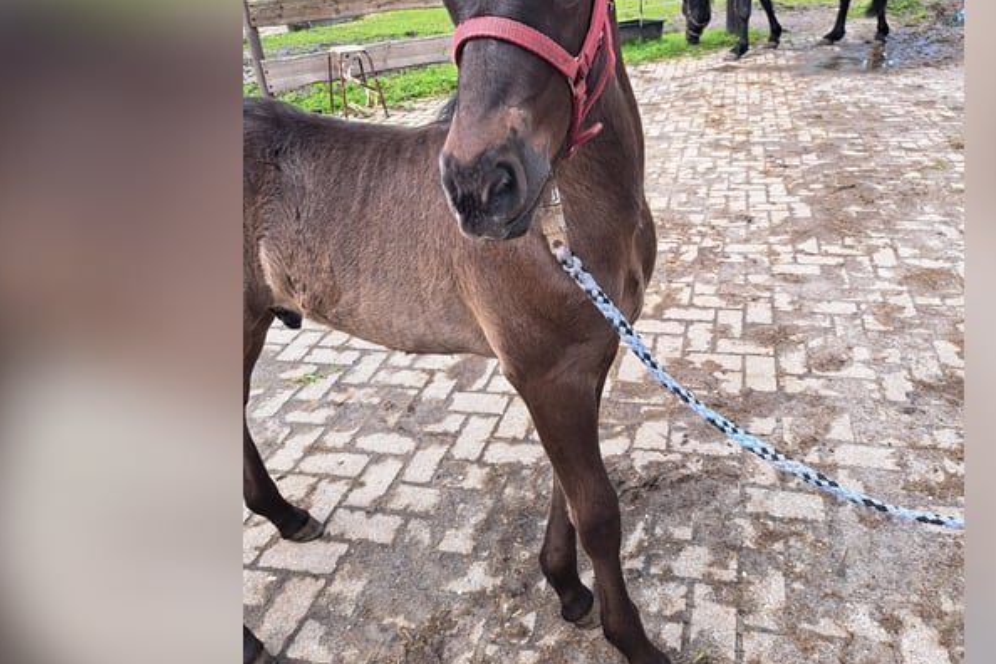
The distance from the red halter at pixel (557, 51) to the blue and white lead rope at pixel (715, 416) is 21.0 in.
